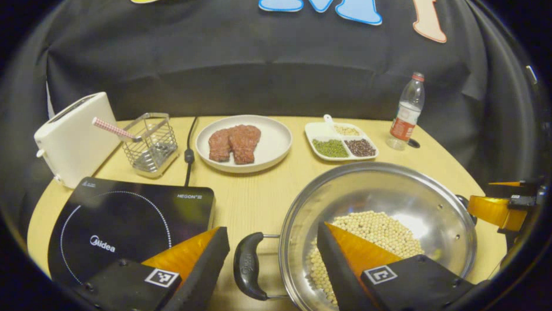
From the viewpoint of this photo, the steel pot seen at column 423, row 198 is 0.214 m away.
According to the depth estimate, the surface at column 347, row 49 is 0.413 m from the camera.
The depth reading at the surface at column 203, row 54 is 0.402 m.
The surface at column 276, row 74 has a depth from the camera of 0.457 m.
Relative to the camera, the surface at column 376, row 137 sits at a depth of 0.457 m.
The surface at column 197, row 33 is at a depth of 0.358 m.
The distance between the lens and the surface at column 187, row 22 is 0.327 m.
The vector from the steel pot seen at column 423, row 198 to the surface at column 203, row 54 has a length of 0.592 m.
